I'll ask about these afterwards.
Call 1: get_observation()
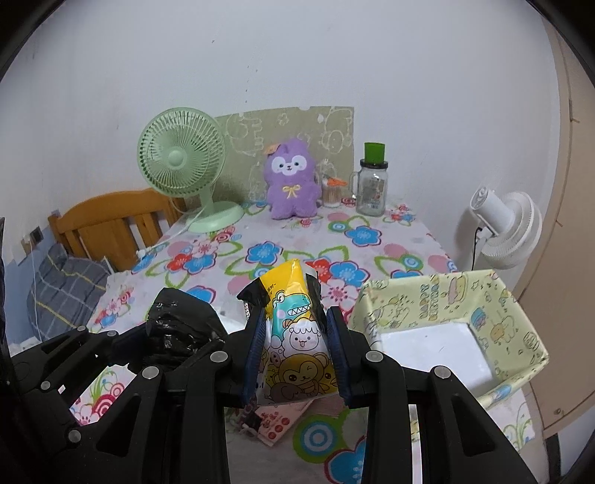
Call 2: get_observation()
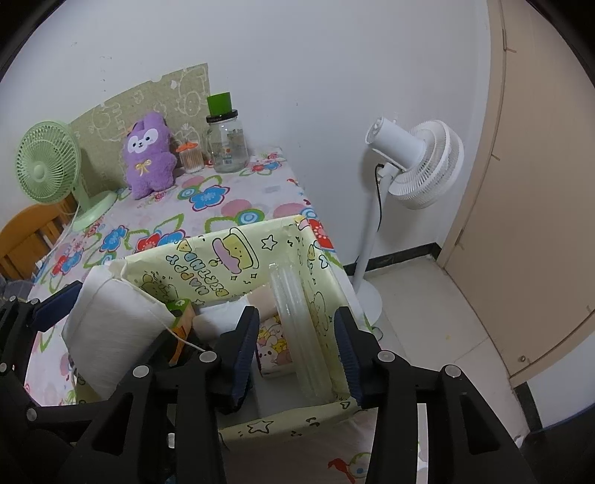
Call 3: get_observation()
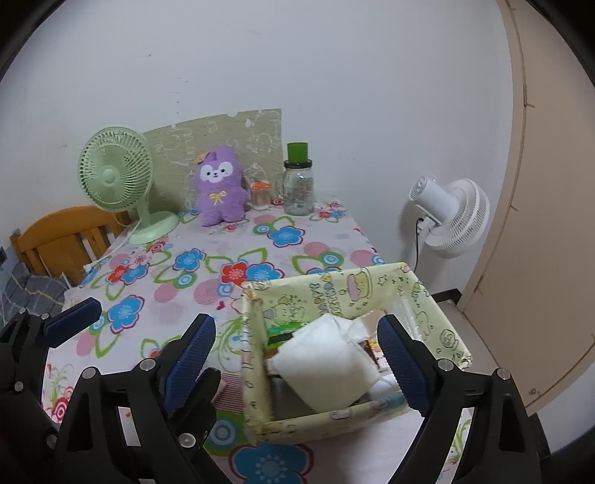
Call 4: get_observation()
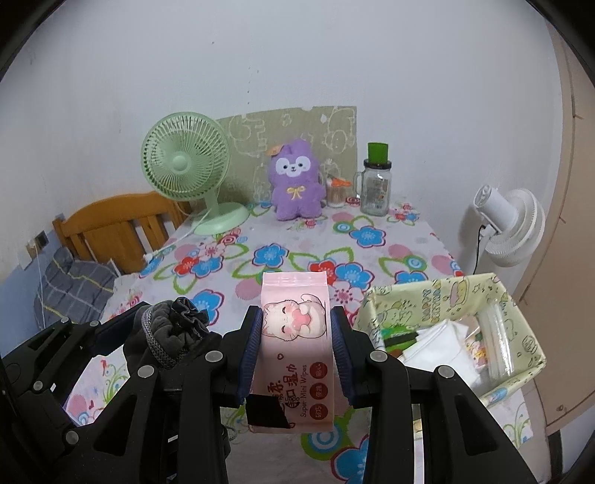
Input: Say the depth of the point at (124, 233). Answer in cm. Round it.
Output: 76 cm.
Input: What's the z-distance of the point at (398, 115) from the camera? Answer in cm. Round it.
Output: 53 cm.
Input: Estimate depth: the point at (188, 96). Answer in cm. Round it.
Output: 51 cm.
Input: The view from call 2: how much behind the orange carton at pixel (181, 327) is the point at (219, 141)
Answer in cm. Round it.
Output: 26 cm.
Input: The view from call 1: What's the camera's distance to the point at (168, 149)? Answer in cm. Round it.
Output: 40 cm.
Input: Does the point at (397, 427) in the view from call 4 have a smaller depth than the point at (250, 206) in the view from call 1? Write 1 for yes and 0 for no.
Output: 1
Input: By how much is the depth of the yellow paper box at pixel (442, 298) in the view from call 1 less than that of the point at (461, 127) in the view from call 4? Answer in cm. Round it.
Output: 28 cm.
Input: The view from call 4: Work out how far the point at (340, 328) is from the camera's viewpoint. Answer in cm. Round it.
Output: 10 cm.
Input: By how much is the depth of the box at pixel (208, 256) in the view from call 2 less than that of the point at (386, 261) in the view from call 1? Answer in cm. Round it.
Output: 23 cm.
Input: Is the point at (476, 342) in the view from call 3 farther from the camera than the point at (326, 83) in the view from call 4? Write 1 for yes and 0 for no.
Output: 1
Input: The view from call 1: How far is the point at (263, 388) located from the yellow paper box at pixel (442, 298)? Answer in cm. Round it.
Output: 24 cm.
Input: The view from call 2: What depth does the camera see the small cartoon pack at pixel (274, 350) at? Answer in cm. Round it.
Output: 17 cm.
